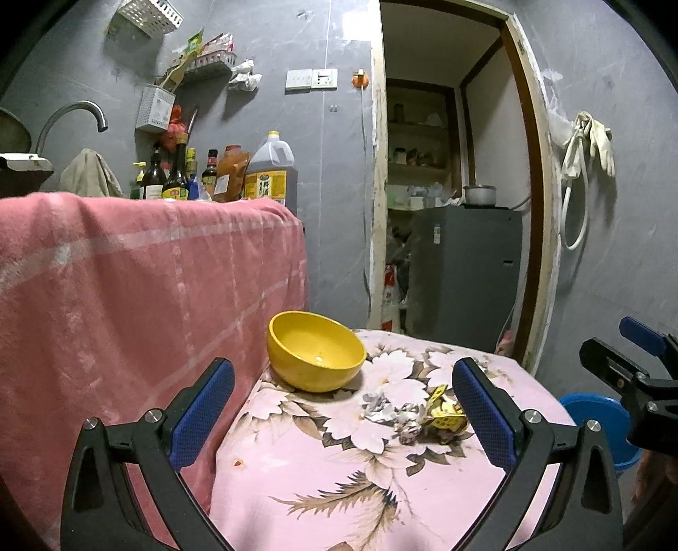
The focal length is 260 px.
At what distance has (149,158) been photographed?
0.603 m

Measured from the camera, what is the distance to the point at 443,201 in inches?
74.49

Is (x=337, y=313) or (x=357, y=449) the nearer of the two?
(x=357, y=449)

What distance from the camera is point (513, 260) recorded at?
1.148m

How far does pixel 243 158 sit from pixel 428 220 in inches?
39.61

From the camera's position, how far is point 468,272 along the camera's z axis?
114.8cm

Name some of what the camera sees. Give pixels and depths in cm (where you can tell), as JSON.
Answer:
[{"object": "yellow bowl", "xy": [316, 351], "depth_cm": 40.4}, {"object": "hanging gloves", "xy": [598, 140]}]

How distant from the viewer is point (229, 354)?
0.845ft

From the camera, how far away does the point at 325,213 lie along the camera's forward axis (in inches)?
29.93

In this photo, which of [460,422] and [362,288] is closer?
[460,422]

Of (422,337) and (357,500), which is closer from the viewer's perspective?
(357,500)

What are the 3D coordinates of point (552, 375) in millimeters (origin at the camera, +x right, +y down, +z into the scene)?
(934, 394, 809)

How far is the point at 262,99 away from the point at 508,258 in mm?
1316

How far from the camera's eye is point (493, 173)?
4.575ft

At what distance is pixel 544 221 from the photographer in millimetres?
781

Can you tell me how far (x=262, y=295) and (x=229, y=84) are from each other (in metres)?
0.759

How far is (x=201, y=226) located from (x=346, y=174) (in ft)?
2.039

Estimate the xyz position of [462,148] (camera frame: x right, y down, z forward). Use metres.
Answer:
(0.990, -1.108, 1.733)
